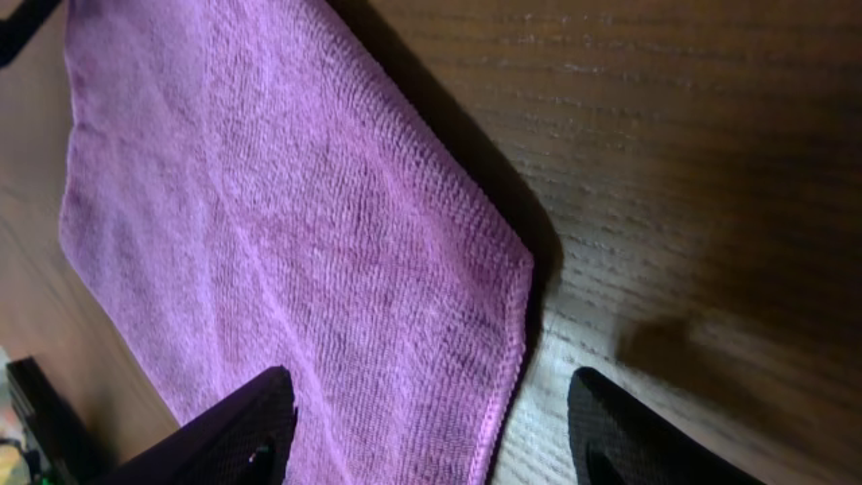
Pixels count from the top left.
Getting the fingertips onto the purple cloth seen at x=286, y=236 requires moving 5.2 cm to the left, 0.6 cm up and 7.3 cm forward.
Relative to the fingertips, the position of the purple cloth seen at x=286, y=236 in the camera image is higher.
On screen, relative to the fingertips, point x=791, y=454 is lower.
